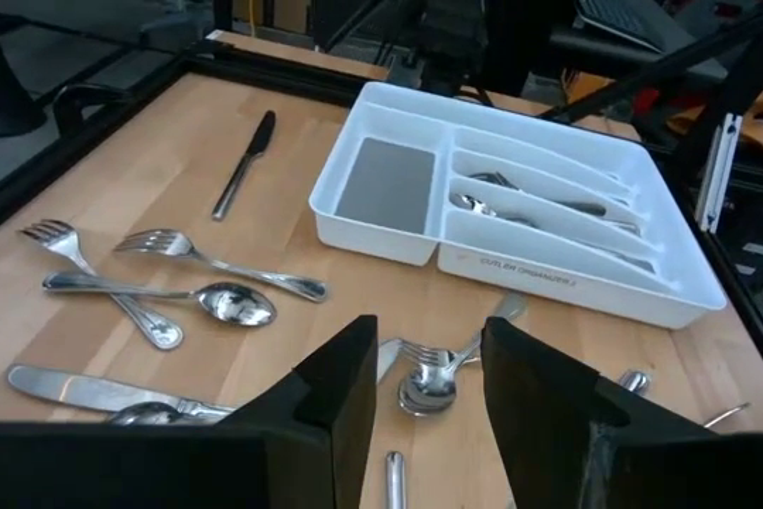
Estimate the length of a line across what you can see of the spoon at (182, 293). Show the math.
Real span ≈ 17.4 cm
Edges: (62, 272), (276, 311)
Apparent span = √((276 − 62)² + (311 − 272)²) = 218 px
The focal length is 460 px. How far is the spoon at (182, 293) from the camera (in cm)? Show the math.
Distance from the camera = focal length × real span / apparent span = 460 × 17.4 / 218 = 36.7 cm
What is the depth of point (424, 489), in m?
0.293
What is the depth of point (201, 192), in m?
0.471
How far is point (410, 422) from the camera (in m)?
0.326
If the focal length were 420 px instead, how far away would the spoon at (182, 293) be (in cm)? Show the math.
Distance from the camera = focal length × real span / apparent span = 420 × 17.4 / 218 = 33.5 cm
